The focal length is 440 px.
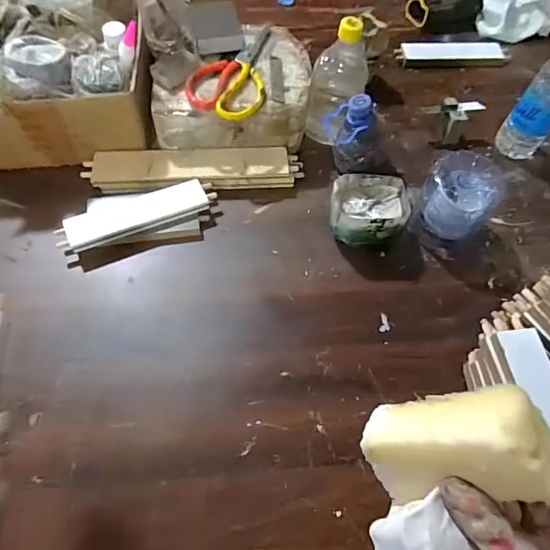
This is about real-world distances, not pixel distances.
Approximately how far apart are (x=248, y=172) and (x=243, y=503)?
0.436 meters

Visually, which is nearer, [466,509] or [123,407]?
[466,509]

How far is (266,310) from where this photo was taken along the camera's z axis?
584mm

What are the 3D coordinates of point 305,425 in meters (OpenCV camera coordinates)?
(0.035, 0.173, 0.499)

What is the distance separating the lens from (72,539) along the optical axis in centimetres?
42.8

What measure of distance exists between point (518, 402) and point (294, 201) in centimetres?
46.8

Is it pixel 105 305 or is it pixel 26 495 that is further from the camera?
pixel 105 305

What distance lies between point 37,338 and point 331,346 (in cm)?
36.6

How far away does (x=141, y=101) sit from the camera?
0.617 meters

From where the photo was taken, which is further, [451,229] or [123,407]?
[451,229]

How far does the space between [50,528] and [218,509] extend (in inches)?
6.61

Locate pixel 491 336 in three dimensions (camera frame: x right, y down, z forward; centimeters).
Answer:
(23.8, 6.8, 48.2)

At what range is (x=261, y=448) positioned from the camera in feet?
1.588

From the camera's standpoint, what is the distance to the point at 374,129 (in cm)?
63.8

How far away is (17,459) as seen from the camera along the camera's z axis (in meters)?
0.455

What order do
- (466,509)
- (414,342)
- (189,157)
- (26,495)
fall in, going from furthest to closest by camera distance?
(189,157)
(414,342)
(26,495)
(466,509)

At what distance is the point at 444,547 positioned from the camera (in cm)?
25.4

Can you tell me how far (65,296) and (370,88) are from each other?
2.130 feet

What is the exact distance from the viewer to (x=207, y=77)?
2.076ft

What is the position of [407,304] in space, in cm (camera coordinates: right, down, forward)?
(17.8, 4.0, 59.1)

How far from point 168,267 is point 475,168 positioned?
43.2 cm

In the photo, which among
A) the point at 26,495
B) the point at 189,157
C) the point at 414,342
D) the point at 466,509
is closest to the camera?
the point at 466,509

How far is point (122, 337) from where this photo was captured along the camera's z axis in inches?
21.75
